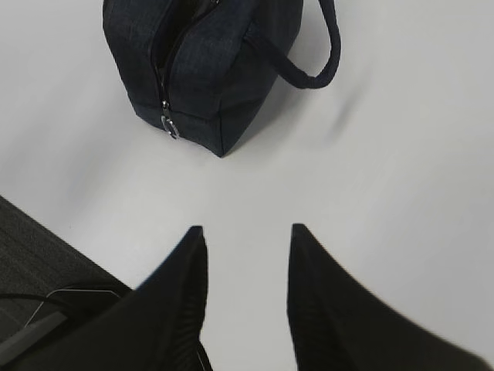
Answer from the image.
Operator: Robot, how far are your fingertips from the bag seen at (205, 61)? No need to be exact.
Robot: 0.23 metres
